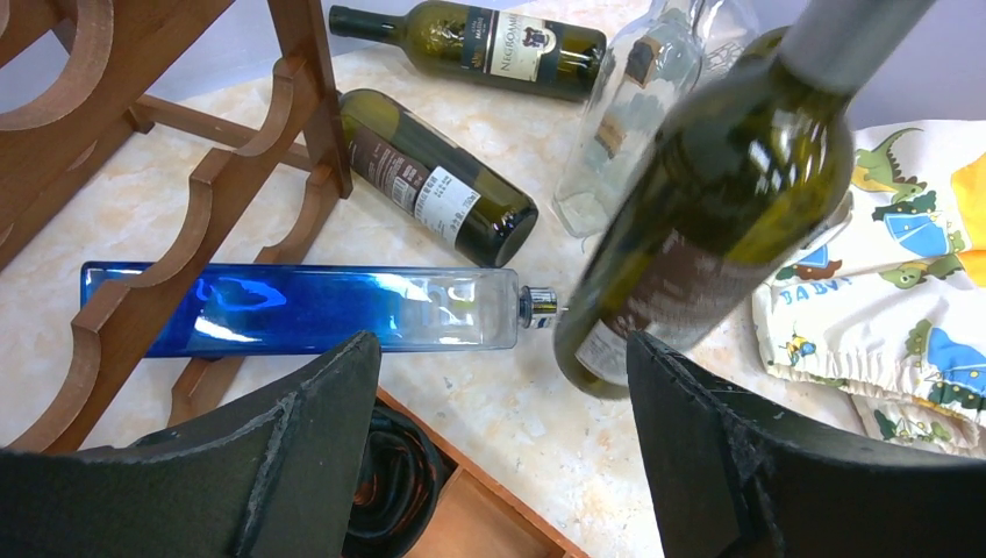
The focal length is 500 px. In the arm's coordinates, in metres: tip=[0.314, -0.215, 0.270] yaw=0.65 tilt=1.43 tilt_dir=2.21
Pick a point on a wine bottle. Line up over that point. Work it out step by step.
Wine bottle: at (741, 186)
Where the gripper would land: (464, 481)
Offset right in the image ≈ 0.087 m
Offset up in the image ≈ 0.063 m
Image right, in the arm's axes = (cos(yaw), sin(yaw)) = (cos(0.65), sin(0.65)) = (0.796, 0.605)
Image up, in the arm's axes = (-sin(yaw), cos(yaw)) = (-0.605, 0.796)
Move = offset right × image right + offset up × image up = 0.087 × (0.796, 0.605) + 0.063 × (-0.605, 0.796) = (0.031, 0.103) m
New position = tip + move = (0.314, -0.215) + (0.031, 0.103) = (0.345, -0.112) m
Length of the move = √(0.031² + 0.103²) = 0.108 m
Lined up before moving (within 0.02 m)? 0.108 ≥ 0.02, so no
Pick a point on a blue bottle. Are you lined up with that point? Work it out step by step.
Blue bottle: at (255, 310)
Where the gripper would land: (464, 481)
Offset right in the image ≈ -0.142 m
Offset up in the image ≈ 0.091 m
Image right, in the arm's axes = (cos(yaw), sin(yaw)) = (cos(0.65), sin(0.65)) = (0.796, 0.605)
Image up, in the arm's axes = (-sin(yaw), cos(yaw)) = (-0.605, 0.796)
Move = offset right × image right + offset up × image up = -0.142 × (0.796, 0.605) + 0.091 × (-0.605, 0.796) = (-0.168, -0.013) m
New position = tip + move = (0.314, -0.215) + (-0.168, -0.013) = (0.146, -0.228) m
Length of the move = √((-0.168)² + (-0.013)²) = 0.169 m
Lined up (within 0.02 m)? 0.169 ≥ 0.02, so no
